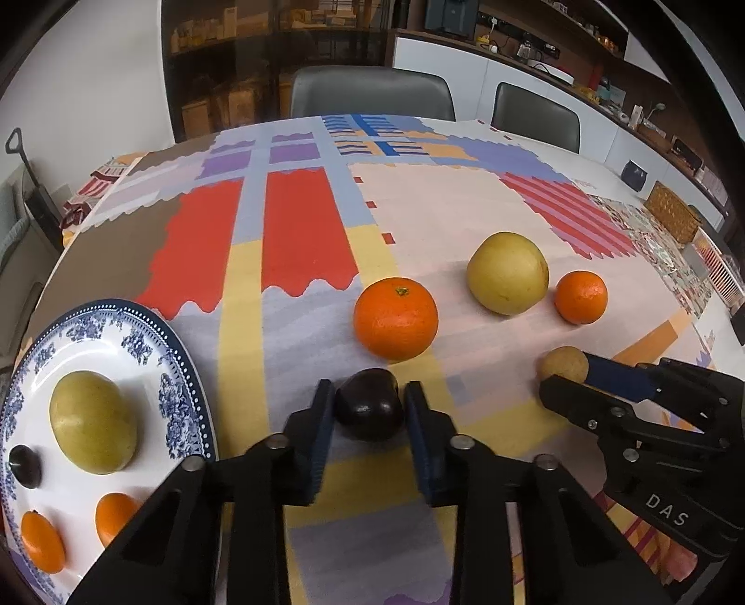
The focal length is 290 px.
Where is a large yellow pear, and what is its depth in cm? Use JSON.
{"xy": [508, 275], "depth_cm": 13.7}
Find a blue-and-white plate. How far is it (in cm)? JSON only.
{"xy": [140, 335], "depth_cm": 12.3}
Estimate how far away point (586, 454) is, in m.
0.11
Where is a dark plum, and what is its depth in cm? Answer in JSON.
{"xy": [370, 410], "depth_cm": 10.3}
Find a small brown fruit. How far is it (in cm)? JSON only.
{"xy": [562, 366], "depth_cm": 12.3}
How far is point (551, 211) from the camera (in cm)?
27.2
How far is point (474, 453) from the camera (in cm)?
7.2
